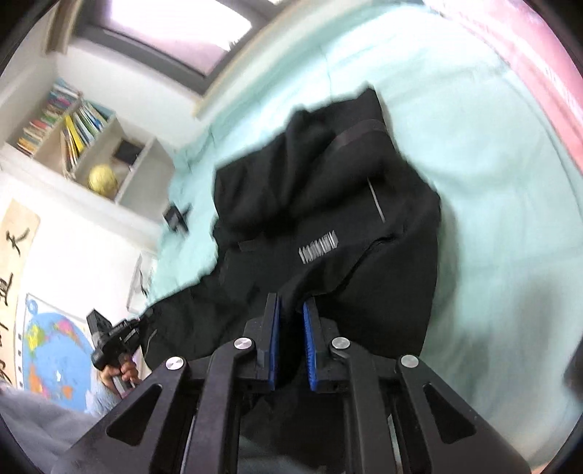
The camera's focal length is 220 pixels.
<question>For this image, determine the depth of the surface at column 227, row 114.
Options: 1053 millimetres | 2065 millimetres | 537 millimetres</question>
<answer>1053 millimetres</answer>
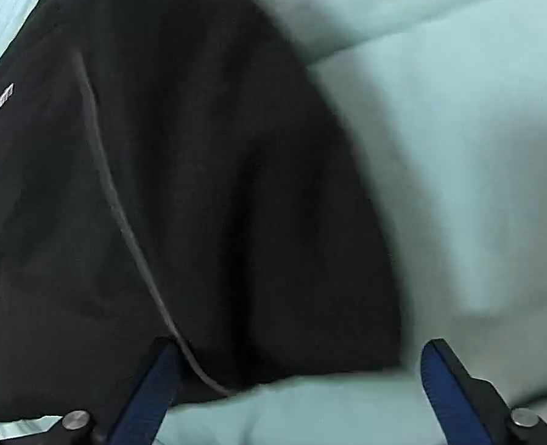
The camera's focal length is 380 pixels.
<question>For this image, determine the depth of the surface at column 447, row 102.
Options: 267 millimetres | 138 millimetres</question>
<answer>138 millimetres</answer>
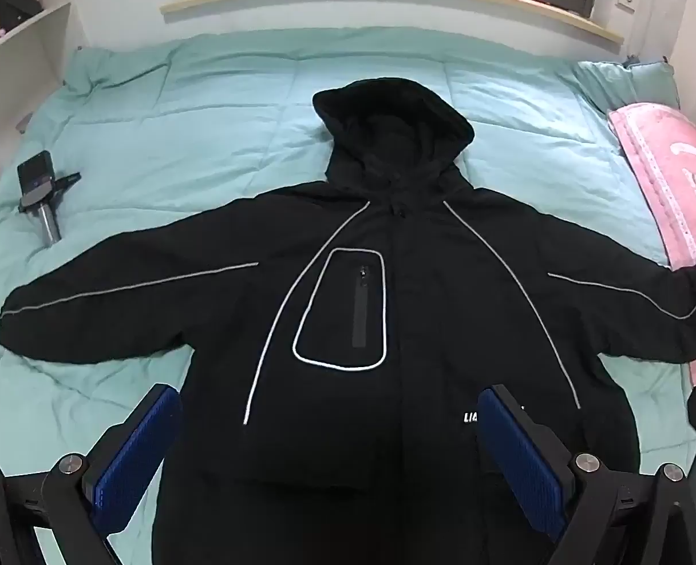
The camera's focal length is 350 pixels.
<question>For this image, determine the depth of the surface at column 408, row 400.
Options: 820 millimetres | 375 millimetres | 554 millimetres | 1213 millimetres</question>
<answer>375 millimetres</answer>
